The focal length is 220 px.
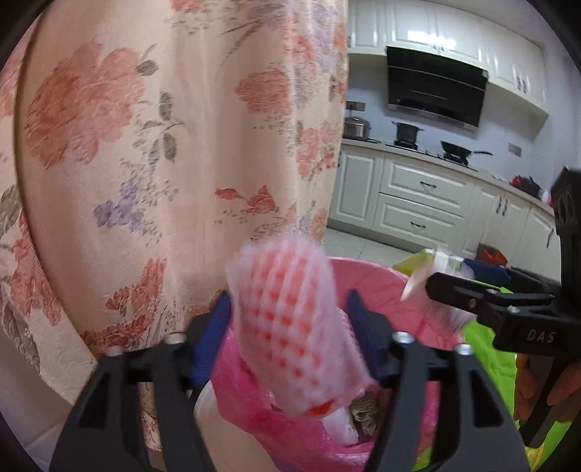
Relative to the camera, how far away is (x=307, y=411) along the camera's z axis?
93 millimetres

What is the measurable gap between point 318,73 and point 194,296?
1.557 feet

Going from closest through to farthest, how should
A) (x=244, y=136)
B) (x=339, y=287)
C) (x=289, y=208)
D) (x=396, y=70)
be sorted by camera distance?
1. (x=244, y=136)
2. (x=339, y=287)
3. (x=289, y=208)
4. (x=396, y=70)

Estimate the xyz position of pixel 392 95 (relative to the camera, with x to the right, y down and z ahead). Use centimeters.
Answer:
(92.4, -129.4, 155.1)

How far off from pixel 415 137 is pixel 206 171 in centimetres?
183.4

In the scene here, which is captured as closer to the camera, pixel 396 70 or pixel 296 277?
pixel 296 277

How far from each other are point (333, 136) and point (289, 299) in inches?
20.61

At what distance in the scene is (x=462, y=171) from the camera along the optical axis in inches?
47.19

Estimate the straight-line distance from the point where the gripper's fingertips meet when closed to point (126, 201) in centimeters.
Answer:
14.4

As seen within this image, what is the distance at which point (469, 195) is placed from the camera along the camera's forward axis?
123.1cm

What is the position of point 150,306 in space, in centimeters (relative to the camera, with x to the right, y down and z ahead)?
(-13.4, 6.5, 18.0)

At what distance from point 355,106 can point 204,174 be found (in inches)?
86.15

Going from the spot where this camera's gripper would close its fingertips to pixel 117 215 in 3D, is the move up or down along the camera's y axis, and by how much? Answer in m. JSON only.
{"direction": "up", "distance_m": 0.053}

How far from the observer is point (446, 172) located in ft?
4.182

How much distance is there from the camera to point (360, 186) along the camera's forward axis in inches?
65.64

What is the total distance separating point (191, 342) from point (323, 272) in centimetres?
6.9

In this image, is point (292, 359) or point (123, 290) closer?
point (292, 359)

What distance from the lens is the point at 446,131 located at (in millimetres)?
1510

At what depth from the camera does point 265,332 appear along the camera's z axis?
9.9cm

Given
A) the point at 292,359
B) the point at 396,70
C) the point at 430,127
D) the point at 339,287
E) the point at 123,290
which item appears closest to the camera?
the point at 292,359

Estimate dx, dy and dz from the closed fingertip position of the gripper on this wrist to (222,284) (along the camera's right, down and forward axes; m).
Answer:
(-0.104, 0.035, 0.201)

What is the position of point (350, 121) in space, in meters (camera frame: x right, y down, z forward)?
(0.533, -1.025, 1.700)

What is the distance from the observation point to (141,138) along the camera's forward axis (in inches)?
5.67

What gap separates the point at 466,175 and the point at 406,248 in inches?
30.78

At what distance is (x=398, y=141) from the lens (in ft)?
5.063

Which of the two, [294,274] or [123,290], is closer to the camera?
[294,274]

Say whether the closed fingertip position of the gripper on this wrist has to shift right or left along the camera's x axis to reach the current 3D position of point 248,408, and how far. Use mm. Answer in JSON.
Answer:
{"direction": "left", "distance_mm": 25}
